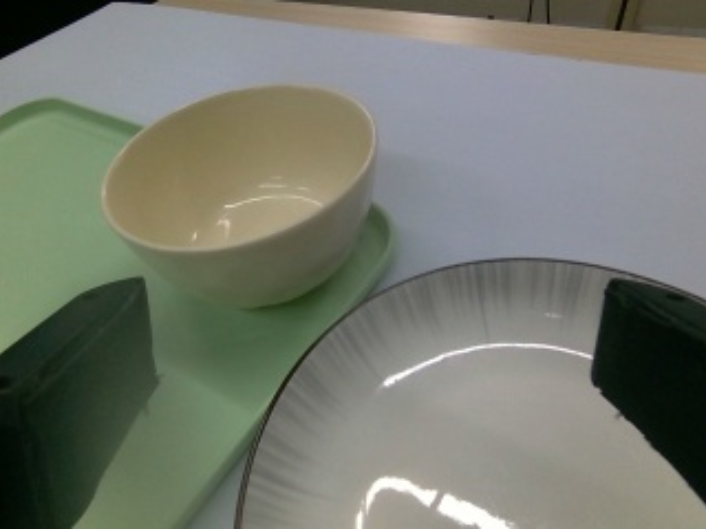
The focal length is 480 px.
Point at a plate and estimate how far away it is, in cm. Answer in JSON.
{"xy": [444, 424], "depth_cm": 17.5}
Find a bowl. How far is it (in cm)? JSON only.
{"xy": [239, 184], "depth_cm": 27.2}
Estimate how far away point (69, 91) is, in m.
0.450
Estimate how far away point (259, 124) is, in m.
0.258
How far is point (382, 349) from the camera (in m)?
0.187
